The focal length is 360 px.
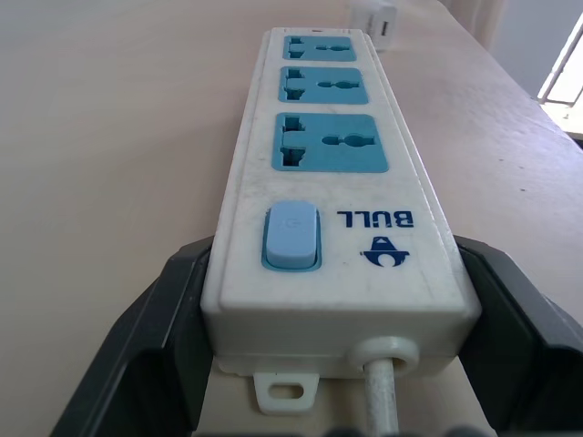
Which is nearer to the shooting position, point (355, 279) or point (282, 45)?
point (355, 279)

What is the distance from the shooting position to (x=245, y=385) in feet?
0.303

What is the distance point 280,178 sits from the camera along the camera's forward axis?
9.6 centimetres

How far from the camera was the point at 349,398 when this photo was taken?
9.1 centimetres

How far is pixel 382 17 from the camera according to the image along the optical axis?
294 mm

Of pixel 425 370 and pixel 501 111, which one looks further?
pixel 501 111

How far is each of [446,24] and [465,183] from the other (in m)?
0.316

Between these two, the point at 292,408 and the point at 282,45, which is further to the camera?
the point at 282,45

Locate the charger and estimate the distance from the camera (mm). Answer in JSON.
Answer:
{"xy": [375, 19], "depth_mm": 295}

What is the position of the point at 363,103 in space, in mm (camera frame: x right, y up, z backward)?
(26, 43, -131)

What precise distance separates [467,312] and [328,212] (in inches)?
1.45

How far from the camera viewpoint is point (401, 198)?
9.0 cm

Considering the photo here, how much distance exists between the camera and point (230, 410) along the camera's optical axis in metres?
0.088

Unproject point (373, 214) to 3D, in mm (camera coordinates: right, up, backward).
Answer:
(20, 1, -87)

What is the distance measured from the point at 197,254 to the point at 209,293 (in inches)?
0.53

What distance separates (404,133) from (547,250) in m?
0.078

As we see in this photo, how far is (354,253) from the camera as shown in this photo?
0.258 feet

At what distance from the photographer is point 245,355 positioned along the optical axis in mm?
82
